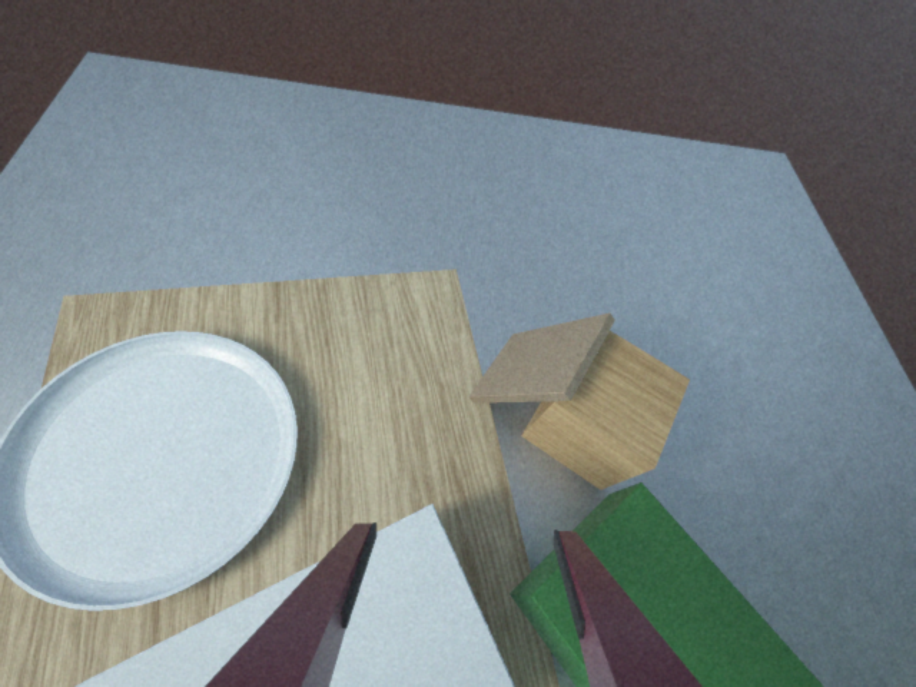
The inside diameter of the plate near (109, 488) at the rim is 5.5 in.
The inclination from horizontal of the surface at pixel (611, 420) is 0°.
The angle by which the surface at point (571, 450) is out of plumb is 0°.
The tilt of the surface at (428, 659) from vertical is 90°.
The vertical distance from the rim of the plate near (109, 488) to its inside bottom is 0.4 in.
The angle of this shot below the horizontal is 60°.
